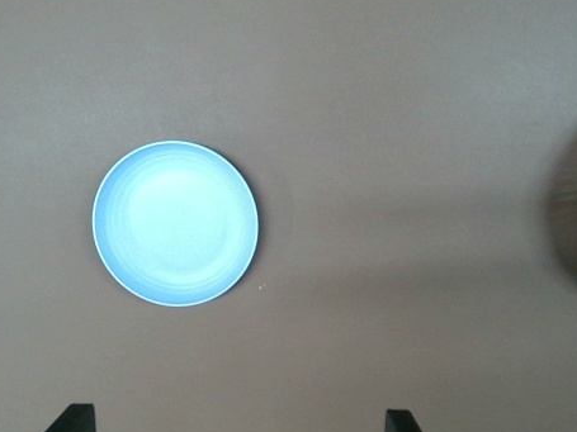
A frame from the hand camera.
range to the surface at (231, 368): 0.626 m.
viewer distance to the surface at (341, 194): 0.603 m.
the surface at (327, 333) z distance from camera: 0.622 m.
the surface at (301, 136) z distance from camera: 0.594 m.
